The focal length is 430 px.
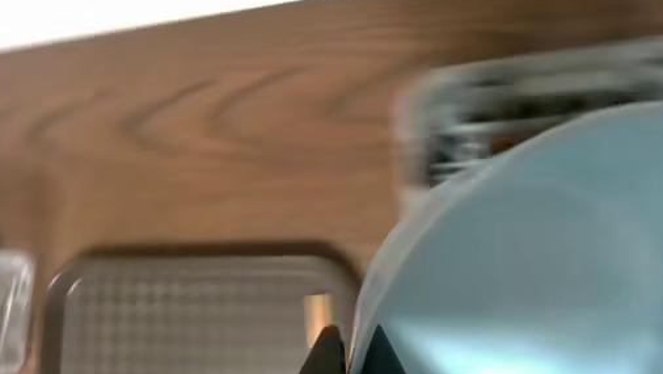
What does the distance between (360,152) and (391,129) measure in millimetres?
32

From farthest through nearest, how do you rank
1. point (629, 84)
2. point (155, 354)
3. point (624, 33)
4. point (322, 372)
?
1. point (155, 354)
2. point (624, 33)
3. point (629, 84)
4. point (322, 372)

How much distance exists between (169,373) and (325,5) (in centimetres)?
35.4

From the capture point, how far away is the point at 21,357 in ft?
1.313

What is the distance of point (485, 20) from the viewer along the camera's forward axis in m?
0.352

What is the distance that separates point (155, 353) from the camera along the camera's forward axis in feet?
1.232

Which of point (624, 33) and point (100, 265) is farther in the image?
point (100, 265)

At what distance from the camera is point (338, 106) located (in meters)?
0.371

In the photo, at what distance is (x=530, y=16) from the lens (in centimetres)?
34.4

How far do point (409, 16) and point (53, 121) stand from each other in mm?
370

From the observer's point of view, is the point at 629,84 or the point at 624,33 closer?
the point at 629,84

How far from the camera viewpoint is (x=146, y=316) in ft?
1.256

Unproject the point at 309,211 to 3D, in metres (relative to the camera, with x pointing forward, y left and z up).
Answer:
(0.363, 0.018, -0.021)

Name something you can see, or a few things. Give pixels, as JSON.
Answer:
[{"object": "small light-blue bowl", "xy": [556, 259]}]

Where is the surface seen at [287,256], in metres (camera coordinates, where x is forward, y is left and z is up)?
(0.358, 0.037, -0.059)

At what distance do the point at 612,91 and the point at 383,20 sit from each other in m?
0.189

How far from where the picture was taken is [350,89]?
37.1cm

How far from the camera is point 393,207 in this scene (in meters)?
0.346
